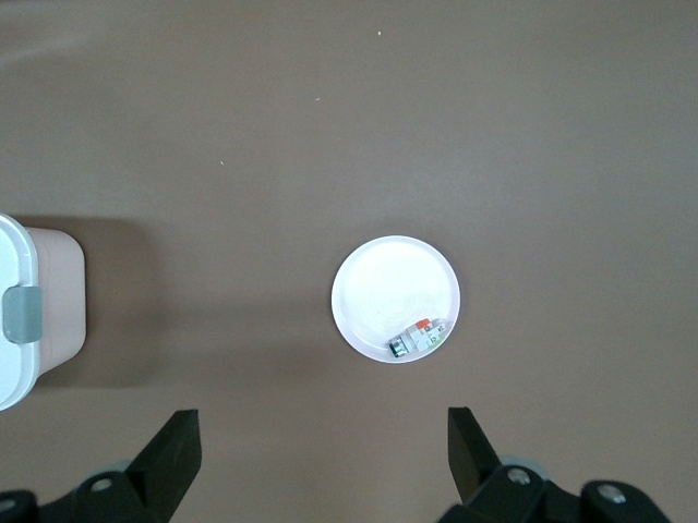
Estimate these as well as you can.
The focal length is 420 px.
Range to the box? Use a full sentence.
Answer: Relative to the camera, the box sits at a depth of 485 millimeters.
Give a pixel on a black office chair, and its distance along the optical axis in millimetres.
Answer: I can't see the black office chair here.
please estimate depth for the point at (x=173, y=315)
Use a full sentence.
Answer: The point at (x=173, y=315) appears at a camera distance of 632 millimeters.
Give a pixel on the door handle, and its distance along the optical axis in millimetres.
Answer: I can't tell, because I don't see any door handle.
